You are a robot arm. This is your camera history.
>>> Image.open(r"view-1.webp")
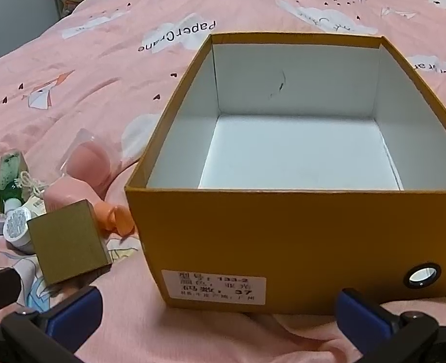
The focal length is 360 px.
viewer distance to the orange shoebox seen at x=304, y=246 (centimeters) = 20.3
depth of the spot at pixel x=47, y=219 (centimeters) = 28.1
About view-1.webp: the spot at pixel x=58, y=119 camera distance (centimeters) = 50.8
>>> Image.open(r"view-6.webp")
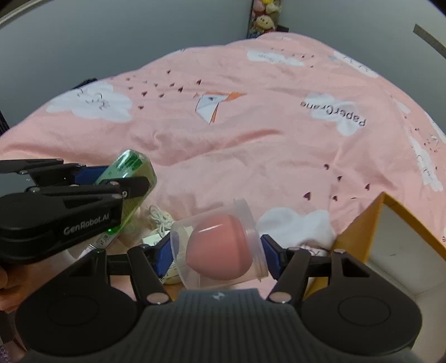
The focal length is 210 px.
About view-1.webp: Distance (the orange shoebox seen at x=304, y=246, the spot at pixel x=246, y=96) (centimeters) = 29.6
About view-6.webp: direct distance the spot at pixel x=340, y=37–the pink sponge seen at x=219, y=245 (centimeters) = 202.4
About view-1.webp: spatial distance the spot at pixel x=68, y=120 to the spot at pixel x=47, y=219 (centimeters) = 24.9
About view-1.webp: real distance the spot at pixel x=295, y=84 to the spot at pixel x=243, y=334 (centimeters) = 31.4
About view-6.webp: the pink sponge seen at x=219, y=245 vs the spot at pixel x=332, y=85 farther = spot at pixel x=332, y=85
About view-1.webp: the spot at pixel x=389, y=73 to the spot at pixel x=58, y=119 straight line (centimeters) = 45.8
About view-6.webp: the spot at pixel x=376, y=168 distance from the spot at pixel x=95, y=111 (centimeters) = 54.5
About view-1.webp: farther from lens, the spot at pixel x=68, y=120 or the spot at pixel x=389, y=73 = spot at pixel x=68, y=120
